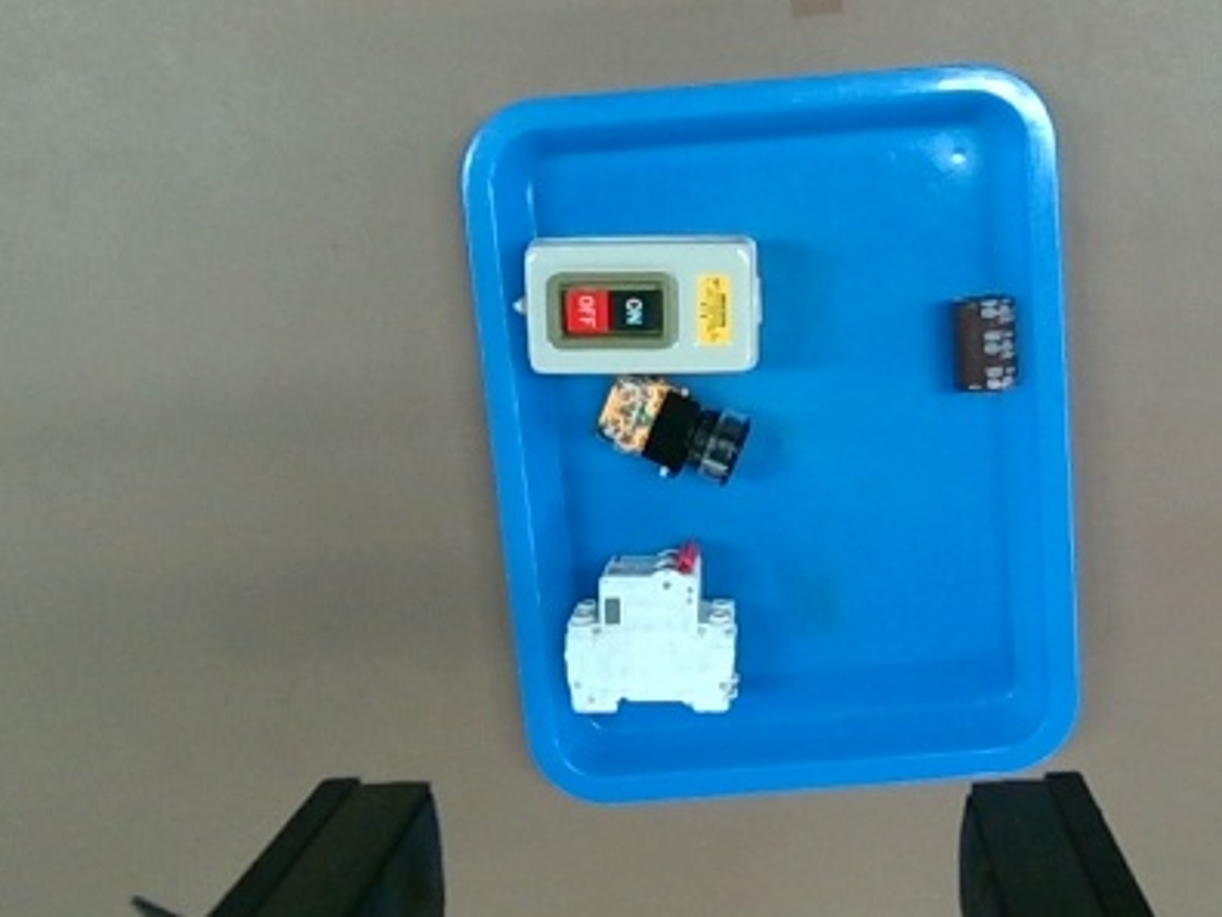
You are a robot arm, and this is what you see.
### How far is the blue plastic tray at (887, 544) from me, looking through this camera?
Approximately 23.1 in

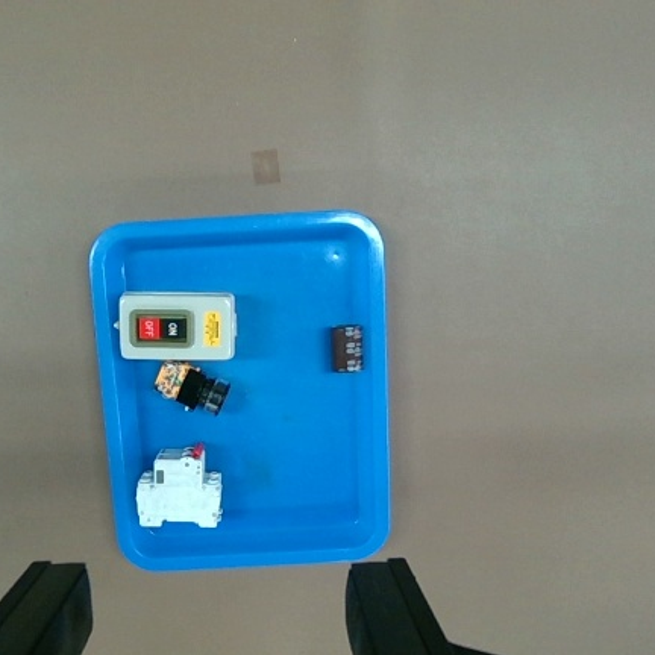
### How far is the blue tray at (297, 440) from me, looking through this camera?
Approximately 22.9 in

